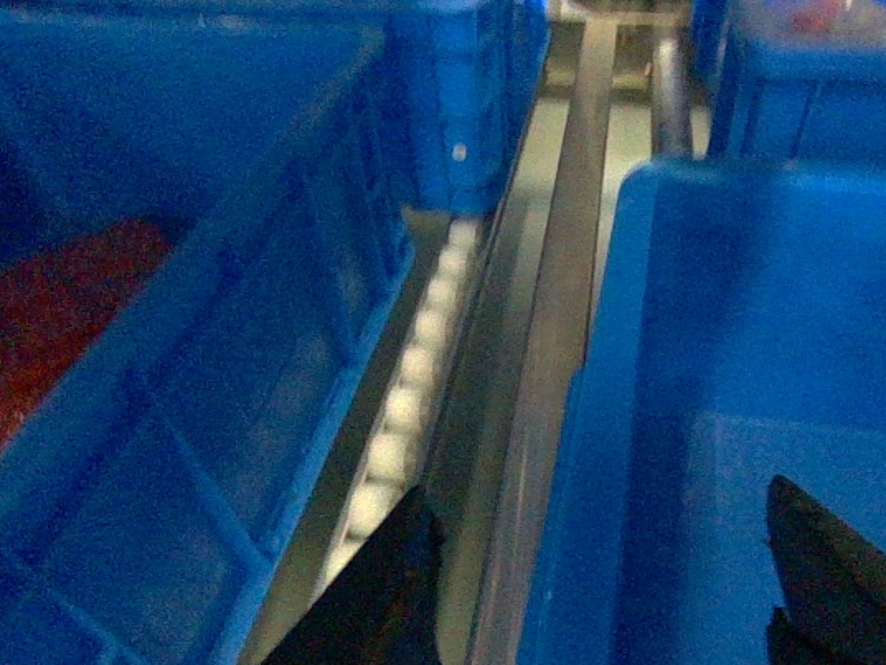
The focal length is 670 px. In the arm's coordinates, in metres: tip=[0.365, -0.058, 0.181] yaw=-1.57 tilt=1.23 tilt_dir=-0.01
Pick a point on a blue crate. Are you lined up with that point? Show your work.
Blue crate: pixel (837, 334)
Spot straight below the gripper: (583, 639)
Offset right in the image: about 0.142 m
Offset up in the image: about 0.172 m
Image right, in the arm's axes = (cos(yaw), sin(yaw)) = (cos(-1.57), sin(-1.57)) = (0.001, -1.000)
Image up, in the arm's axes = (-sin(yaw), cos(yaw)) = (1.000, 0.001)
Move = offset right * image right + offset up * image up = 0.142 * (0.001, -1.000) + 0.172 * (1.000, 0.001) = (0.172, -0.142) m
New position = tip + move = (0.365, -0.058) + (0.172, -0.142) = (0.537, -0.200) m
Distance to move = sqrt(0.172^2 + (-0.142)^2) = 0.223 m
Lined up (within 0.02 m)? 0.223 >= 0.02, so no
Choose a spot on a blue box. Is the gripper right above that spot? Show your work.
Blue box: pixel (459, 14)
Spot straight below the gripper: (583, 639)
Offset right in the image: about -0.054 m
Offset up in the image: about 0.397 m
Image right, in the arm's axes = (cos(yaw), sin(yaw)) = (cos(-1.57), sin(-1.57)) = (0.001, -1.000)
Image up, in the arm's axes = (-sin(yaw), cos(yaw)) = (1.000, 0.001)
Move = offset right * image right + offset up * image up = -0.054 * (0.001, -1.000) + 0.397 * (1.000, 0.001) = (0.397, 0.054) m
New position = tip + move = (0.365, -0.058) + (0.397, 0.054) = (0.762, -0.004) m
Distance to move = sqrt(0.397^2 + 0.054^2) = 0.401 m
Lined up (within 0.02 m)? 0.401 >= 0.02, so no
